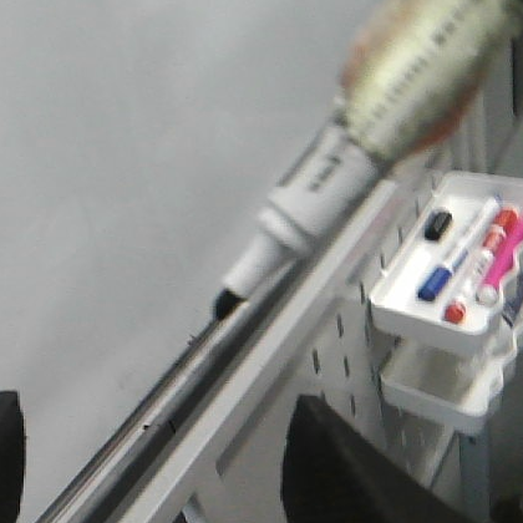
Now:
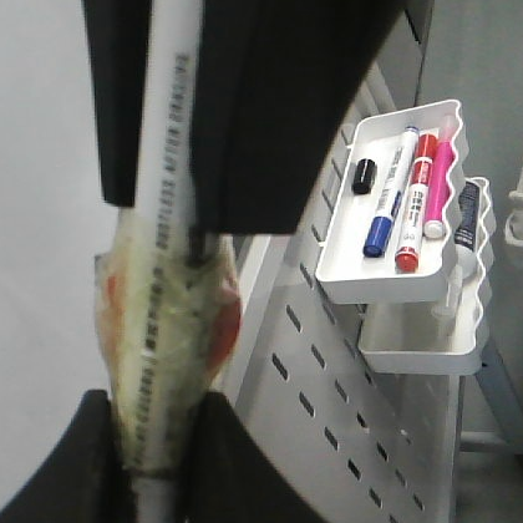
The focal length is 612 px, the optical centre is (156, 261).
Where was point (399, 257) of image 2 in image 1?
[447, 307]
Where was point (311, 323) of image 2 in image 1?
[351, 337]
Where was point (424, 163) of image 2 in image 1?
[497, 234]
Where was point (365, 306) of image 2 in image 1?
[398, 341]
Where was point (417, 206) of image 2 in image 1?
[479, 269]
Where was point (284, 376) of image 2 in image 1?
[316, 371]
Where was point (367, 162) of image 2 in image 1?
[447, 216]
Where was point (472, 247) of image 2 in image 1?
[511, 324]
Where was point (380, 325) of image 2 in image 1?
[405, 362]
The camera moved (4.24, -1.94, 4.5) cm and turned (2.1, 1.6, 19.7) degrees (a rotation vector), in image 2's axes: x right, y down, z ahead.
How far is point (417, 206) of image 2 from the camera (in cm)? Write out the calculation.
Match in image 1: (479, 269)
Lens distortion: small
Corrected for the turn = (479, 269) rotated by (-2.1, -1.6, -19.7) degrees = (445, 186)
Shift in x = 445 - 417 = 28 px
Pixels from centre = 445 - 156 = 289 px
Depth = (focal length * move right - pixels from centre * move ahead) / shift = (612 * 4.24 - 289 * 4.5) / 28 = (2594.88 - 1300.5) / 28 = 1294.38 / 28 = 46.2 cm
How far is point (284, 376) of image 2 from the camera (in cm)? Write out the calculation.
Match in image 1: (316, 371)
Lens distortion: small
Corrected for the turn = (316, 371) rotated by (-2.1, -1.6, -19.7) degrees = (330, 335)
Shift in x = 330 - 284 = 46 px
Pixels from centre = 330 - 156 = 174 px
Depth = (focal length * move right - pixels from centre * move ahead) / shift = (612 * 4.24 - 174 * 4.5) / 46 = (2594.88 - 783) / 46 = 1811.88 / 46 = 39.4 cm
